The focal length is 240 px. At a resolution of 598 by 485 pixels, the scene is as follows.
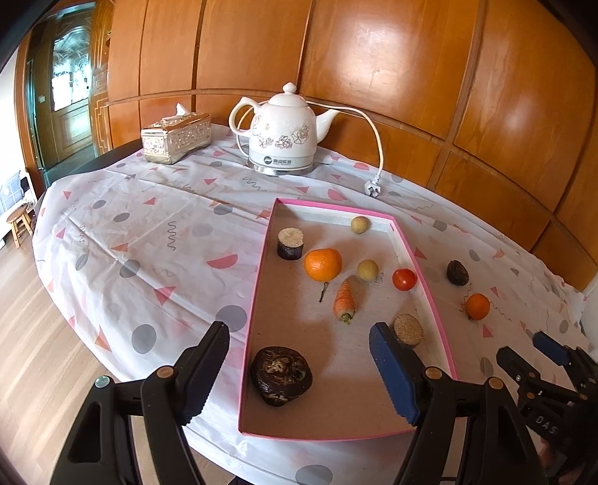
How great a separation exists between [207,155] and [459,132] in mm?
607

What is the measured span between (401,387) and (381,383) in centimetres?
13.5

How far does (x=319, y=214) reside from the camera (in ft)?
1.154

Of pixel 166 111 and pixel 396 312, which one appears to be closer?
pixel 396 312

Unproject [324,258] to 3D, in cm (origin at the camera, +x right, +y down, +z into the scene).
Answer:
(2.6, 1.6, 24.2)

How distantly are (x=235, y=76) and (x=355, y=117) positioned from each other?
1.220 ft

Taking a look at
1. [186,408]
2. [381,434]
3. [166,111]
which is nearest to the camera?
[186,408]

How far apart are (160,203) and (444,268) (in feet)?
1.618

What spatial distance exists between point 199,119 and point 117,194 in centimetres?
28.6

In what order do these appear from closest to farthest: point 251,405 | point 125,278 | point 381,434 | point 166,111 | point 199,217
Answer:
point 381,434
point 251,405
point 125,278
point 199,217
point 166,111

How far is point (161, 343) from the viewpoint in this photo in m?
0.176

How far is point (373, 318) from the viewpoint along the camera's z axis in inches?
9.12

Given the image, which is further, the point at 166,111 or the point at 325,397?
the point at 166,111

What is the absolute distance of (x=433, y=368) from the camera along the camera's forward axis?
2.69 inches

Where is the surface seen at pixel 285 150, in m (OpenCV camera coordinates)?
(-0.027, -0.184, 0.444)

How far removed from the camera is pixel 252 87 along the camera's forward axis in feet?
1.807

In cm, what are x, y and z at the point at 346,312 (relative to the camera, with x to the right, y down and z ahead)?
(4.5, 6.6, 21.3)

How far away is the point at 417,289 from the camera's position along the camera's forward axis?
252mm

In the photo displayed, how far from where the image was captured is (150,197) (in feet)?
1.202

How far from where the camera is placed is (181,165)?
47.9cm

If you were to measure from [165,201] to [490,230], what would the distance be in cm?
72.6

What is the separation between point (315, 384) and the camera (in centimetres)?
17.0

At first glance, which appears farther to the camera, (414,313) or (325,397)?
(414,313)
